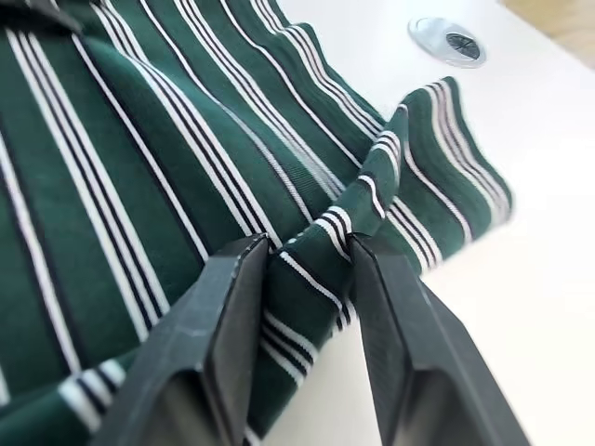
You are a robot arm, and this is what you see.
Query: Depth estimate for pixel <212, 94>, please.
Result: Around 0.14 meters.
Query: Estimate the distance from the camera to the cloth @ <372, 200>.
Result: Roughly 0.10 meters.
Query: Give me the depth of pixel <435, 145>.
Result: It's roughly 0.12 meters from the lens.
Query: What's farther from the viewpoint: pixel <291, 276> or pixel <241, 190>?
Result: Pixel <241, 190> sits farther back.
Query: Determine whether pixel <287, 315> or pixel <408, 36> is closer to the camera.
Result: Looks like pixel <287, 315>.
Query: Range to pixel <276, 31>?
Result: Approximately 0.17 meters.
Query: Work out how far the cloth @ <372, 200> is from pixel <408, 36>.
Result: Roughly 0.17 meters.
